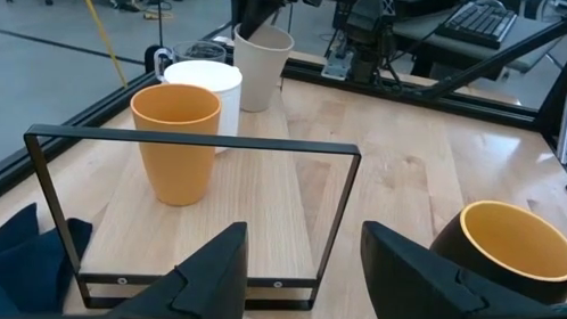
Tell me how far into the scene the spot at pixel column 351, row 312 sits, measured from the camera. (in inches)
Looks like 13.7 in.

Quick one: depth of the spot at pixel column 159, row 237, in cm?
Its depth is about 33.7 cm.

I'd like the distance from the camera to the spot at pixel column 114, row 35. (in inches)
Estimated at 141.8 in.

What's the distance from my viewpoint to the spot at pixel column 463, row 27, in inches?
About 38.9 in from the camera.

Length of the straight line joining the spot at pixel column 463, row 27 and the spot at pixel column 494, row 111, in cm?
About 33.3 cm apart.

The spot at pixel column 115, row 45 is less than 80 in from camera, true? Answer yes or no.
No

